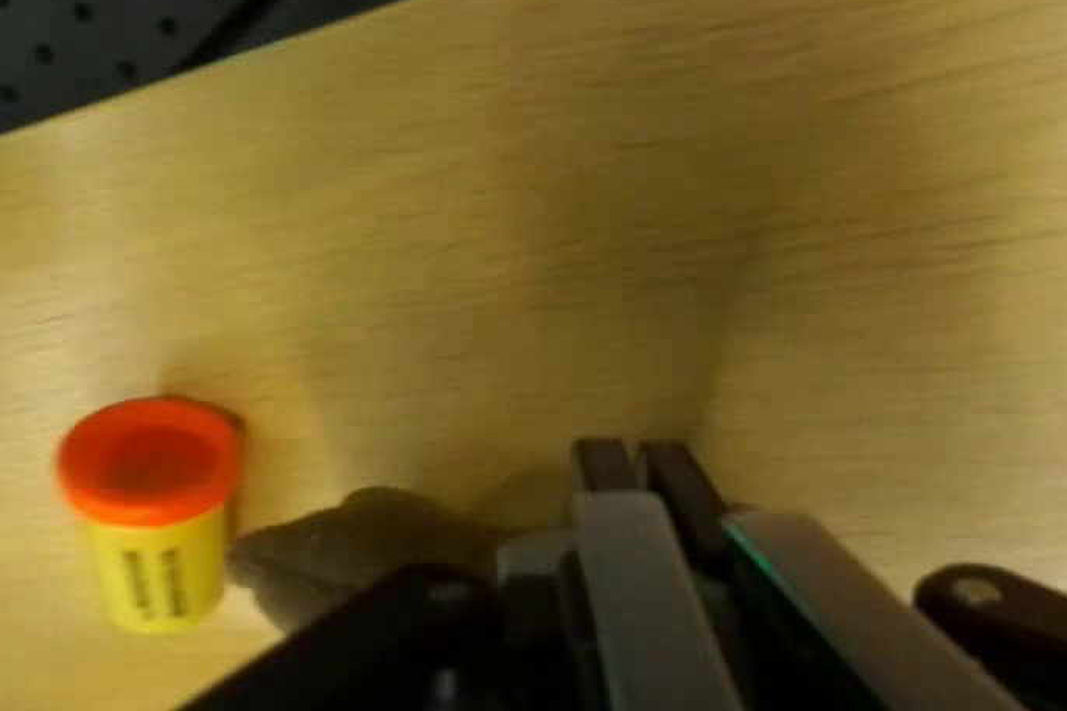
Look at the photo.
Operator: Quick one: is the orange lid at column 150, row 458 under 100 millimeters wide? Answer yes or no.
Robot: Yes.
